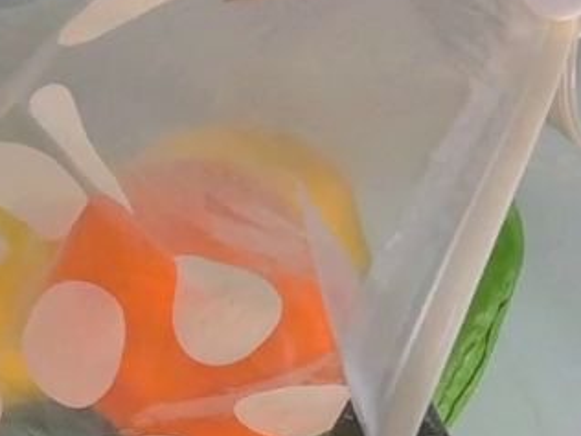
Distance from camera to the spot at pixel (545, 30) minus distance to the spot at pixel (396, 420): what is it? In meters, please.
0.026 m
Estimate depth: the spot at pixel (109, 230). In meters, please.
0.214 m
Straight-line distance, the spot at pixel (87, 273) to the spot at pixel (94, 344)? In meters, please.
0.019 m
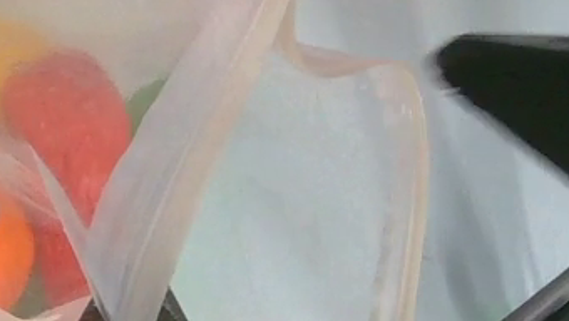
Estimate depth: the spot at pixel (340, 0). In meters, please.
0.471 m
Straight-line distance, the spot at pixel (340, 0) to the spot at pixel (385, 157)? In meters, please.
0.106 m
